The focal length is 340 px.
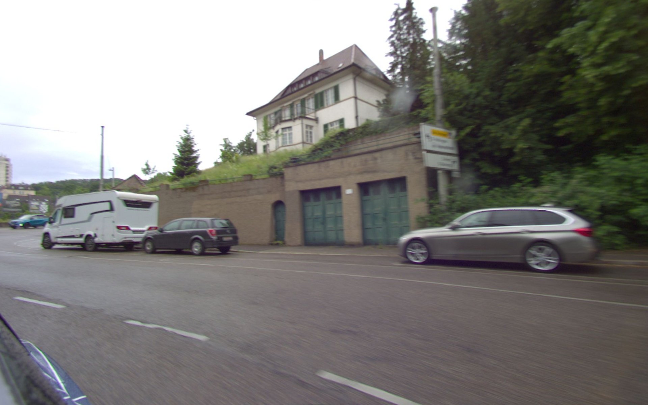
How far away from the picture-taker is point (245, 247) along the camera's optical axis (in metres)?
15.9

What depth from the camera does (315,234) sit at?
54.4ft

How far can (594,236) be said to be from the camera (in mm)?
6747

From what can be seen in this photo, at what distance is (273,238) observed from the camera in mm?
17726

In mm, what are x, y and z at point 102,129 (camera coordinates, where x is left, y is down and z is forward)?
(22278, -7233, 34651)

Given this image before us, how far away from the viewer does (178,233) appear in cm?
1339

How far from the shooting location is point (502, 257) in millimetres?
7702

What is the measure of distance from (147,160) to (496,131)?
1072 inches

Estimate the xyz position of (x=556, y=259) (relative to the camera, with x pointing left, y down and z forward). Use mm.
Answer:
(-5048, 1191, 7155)

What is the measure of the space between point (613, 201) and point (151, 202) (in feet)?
58.7

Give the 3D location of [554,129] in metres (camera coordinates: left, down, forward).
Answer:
(-9.44, -2.78, 13.49)

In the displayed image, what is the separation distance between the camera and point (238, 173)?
75.4 feet

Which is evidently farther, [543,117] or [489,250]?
[543,117]

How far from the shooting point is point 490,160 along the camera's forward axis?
13462 millimetres

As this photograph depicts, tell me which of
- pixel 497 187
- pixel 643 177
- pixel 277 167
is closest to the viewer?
pixel 643 177

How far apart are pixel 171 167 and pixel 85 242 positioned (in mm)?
11783

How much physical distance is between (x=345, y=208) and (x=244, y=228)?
19.8 feet

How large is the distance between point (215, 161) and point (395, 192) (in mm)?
19987

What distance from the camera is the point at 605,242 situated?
261 inches

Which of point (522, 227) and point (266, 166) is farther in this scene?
point (266, 166)

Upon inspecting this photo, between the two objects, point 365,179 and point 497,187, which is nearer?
point 497,187

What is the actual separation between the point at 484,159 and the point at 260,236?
11114 mm

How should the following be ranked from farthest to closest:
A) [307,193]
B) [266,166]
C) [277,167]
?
[266,166], [277,167], [307,193]
